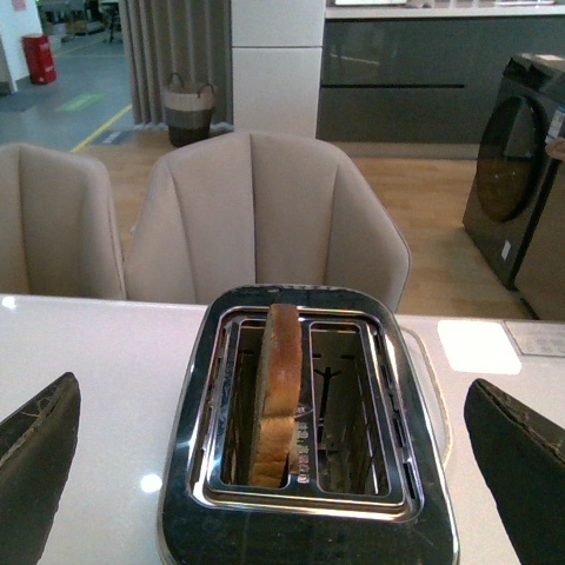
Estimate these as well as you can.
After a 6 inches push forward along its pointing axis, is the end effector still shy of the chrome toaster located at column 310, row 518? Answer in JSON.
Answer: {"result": false}
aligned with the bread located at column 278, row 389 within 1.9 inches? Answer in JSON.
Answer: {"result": false}
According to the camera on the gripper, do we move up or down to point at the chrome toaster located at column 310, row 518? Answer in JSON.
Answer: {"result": "down"}
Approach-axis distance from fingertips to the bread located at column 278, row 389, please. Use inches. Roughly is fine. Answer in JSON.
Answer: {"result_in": 5}
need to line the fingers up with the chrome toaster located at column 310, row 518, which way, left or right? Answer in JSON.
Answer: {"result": "right"}
